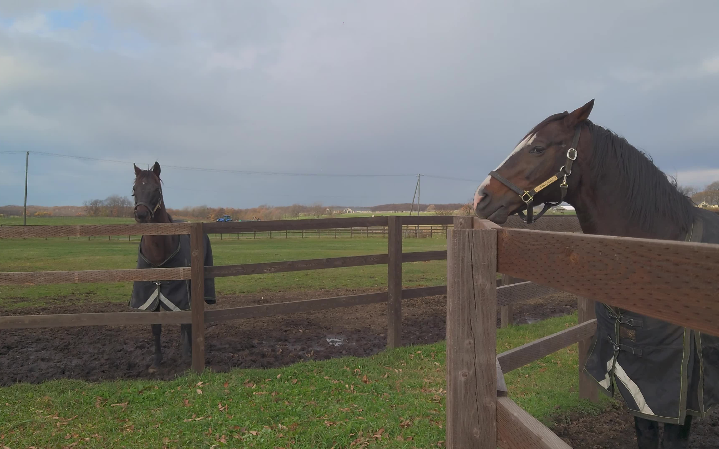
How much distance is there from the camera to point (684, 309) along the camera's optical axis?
0.75 metres

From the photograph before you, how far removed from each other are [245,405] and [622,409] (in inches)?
140

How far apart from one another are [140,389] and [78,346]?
2233 millimetres

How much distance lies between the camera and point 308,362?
4.79 meters

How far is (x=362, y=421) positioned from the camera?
349 cm

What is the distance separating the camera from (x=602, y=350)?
242 cm

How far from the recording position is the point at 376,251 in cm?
2238

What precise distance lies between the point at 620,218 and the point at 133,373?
16.9ft

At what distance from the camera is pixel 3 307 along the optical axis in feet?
25.9

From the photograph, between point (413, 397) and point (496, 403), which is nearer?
point (496, 403)

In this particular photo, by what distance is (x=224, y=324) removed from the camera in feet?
22.7

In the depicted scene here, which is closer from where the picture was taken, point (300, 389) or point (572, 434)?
point (572, 434)

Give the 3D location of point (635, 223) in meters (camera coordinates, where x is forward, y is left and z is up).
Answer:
(2.38, -1.68, 0.01)

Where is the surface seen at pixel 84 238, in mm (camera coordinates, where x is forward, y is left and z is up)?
(36656, 25795, -1298)

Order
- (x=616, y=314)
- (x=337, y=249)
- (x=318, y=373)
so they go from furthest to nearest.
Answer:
(x=337, y=249) → (x=318, y=373) → (x=616, y=314)

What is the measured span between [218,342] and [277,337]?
865mm

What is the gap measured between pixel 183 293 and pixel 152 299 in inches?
15.4

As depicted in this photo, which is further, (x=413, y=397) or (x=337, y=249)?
(x=337, y=249)

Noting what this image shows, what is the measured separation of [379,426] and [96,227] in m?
3.77

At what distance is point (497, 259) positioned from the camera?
1363 millimetres

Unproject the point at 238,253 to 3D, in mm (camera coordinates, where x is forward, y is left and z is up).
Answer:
(20625, 6364, -1521)

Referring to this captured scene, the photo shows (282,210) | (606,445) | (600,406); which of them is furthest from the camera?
(282,210)

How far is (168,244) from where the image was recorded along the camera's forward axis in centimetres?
497
